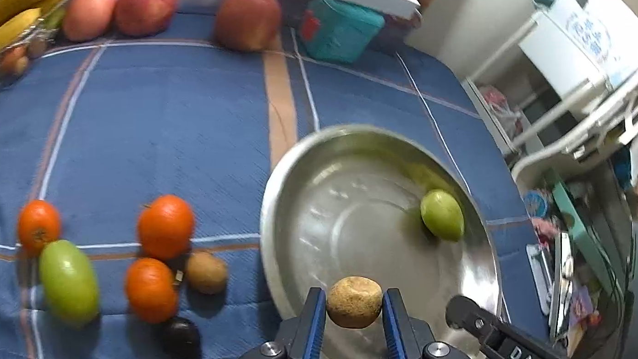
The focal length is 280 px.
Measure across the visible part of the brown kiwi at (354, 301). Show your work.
Real size: about 2.4 cm
Edge pixels: (354, 276), (354, 329)
Size in pixels = 329 - 276 = 53 px
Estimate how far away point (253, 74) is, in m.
0.243
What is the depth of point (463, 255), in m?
0.278
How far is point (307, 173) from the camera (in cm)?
21.3
